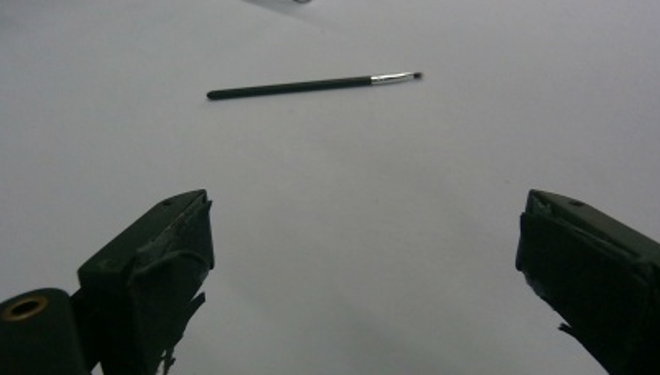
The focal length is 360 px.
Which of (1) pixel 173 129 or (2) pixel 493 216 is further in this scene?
(1) pixel 173 129

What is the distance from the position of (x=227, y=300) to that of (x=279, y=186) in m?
0.068

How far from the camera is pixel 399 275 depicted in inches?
6.75

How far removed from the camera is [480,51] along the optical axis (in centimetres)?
26.7

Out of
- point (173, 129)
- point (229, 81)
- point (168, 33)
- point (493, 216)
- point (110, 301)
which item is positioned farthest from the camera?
point (168, 33)

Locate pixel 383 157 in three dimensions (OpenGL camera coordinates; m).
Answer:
(0.032, 0.018, -0.214)

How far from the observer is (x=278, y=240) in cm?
18.5

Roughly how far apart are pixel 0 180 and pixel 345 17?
0.270 metres

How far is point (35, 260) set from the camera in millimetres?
186

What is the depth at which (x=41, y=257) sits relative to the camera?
0.186 metres

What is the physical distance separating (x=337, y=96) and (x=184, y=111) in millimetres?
106

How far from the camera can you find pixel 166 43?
0.965 ft

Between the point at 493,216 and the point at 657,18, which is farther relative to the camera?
the point at 657,18

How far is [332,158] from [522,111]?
0.128m

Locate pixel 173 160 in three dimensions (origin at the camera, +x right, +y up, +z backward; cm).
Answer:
(-9.7, 1.7, -22.1)

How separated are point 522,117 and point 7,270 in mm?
306

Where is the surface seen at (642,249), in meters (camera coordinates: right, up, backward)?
(0.056, -0.011, -0.063)

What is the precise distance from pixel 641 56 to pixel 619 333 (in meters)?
0.282

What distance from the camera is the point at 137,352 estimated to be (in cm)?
6.4

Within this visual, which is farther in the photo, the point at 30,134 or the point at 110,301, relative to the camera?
the point at 30,134

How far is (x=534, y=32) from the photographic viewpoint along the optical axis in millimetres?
278

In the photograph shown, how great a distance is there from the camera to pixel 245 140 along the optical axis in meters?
0.227

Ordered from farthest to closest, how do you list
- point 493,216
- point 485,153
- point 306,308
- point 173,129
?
point 173,129 > point 485,153 > point 493,216 > point 306,308
